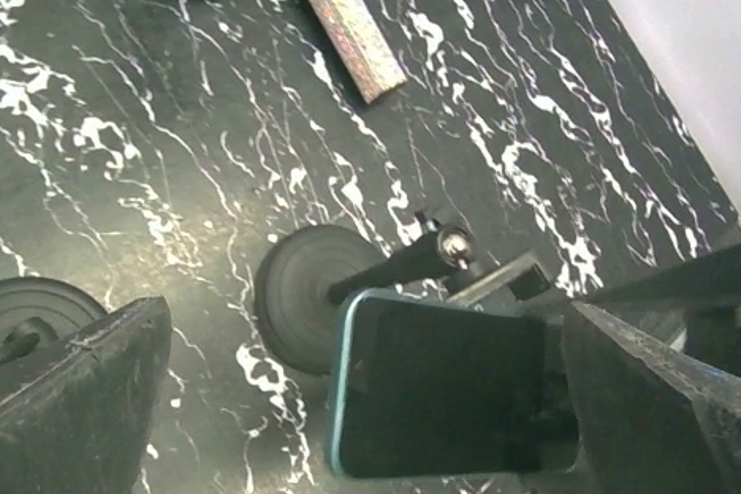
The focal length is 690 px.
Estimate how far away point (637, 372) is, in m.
0.106
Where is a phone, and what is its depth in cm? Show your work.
Position in the image: (439, 364)
Endpoints: (433, 474), (440, 305)
Apparent size = √((440 - 433)² + (474 - 305)²) = 169 px
Physical size ≈ 6.5 cm
Distance from the camera = focal length × physical size / apparent size = 690 × 6.5 / 169 = 26.5 cm
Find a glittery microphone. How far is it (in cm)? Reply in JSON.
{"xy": [360, 43], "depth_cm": 55.7}
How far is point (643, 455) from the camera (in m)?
0.105
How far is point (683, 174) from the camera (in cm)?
75.6
